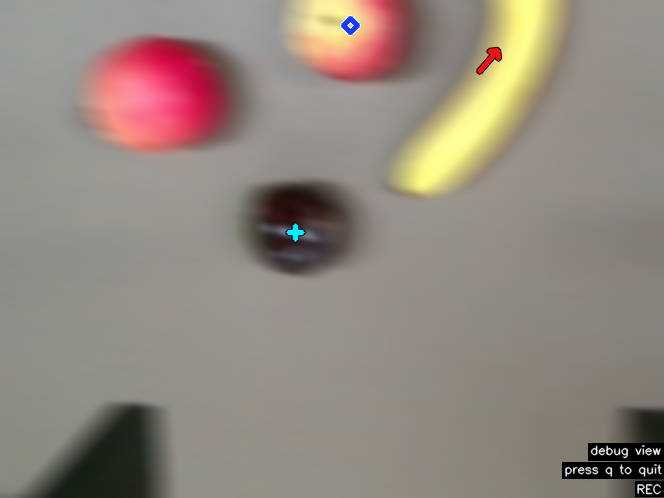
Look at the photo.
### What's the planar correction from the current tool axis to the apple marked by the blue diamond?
44 mm to the left, 109 mm up

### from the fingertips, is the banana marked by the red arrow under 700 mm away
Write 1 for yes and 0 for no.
1

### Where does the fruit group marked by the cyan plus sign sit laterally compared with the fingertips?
82 mm to the left

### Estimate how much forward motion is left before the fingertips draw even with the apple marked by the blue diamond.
320 mm

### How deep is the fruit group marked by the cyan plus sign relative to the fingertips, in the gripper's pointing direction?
338 mm

